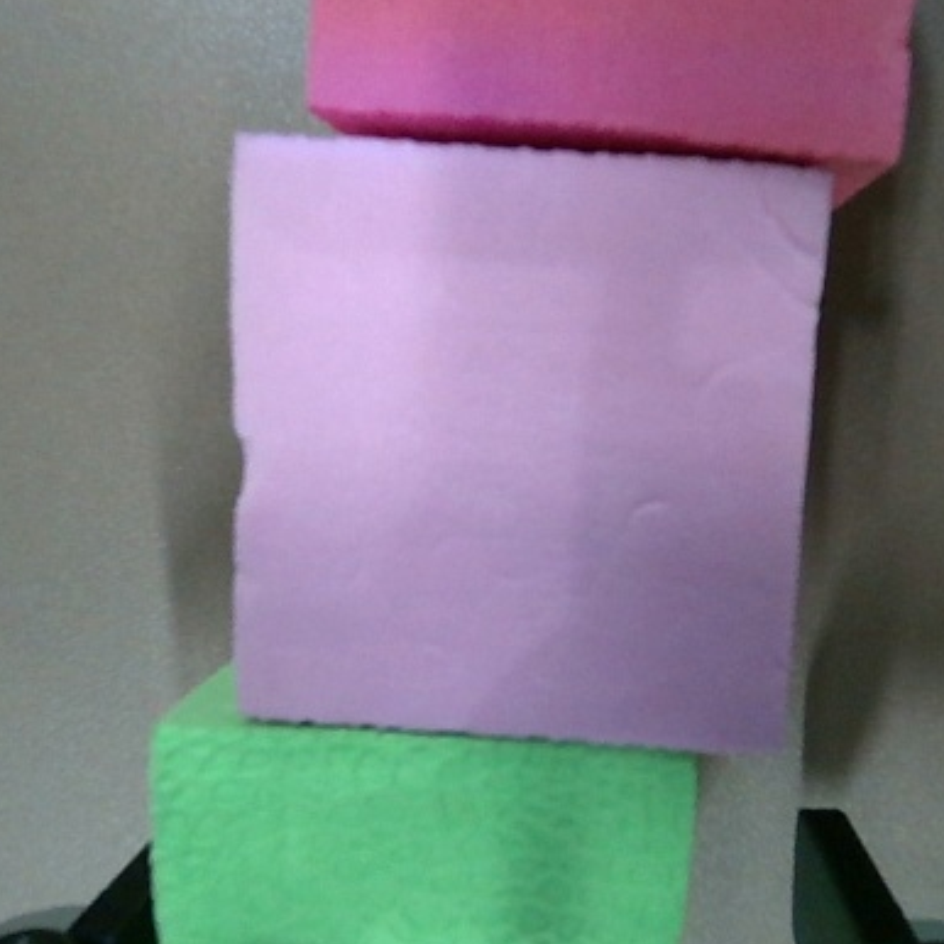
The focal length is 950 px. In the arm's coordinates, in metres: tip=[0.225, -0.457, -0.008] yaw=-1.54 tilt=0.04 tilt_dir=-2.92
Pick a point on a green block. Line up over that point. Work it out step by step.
Green block: pixel (426, 906)
Spot straight below the gripper: (518, 852)
Gap right in the picture ≈ -0.006 m
Gap up in the picture ≈ 0.024 m (measured parallel to the ground, though from here the point appears below the landing spot)
Picture right, in the arm's axes = (cos(yaw), sin(yaw)) = (cos(-1.54), sin(-1.54)) = (0.031, -1.000)
Picture up, in the arm's axes = (-sin(yaw), cos(yaw)) = (1.000, 0.031)
Move = gap right × picture right + gap up × picture up = -0.006 × (0.031, -1.000) + 0.024 × (1.000, 0.031) = (0.024, 0.007) m
Goal = tip + move = (0.225, -0.457) + (0.024, 0.007) = (0.249, -0.450) m
Length of the move = √(0.024² + 0.007²) = 0.025 m
Lined up to begin with (within 0.02 m)? 0.025 ≥ 0.02, so no
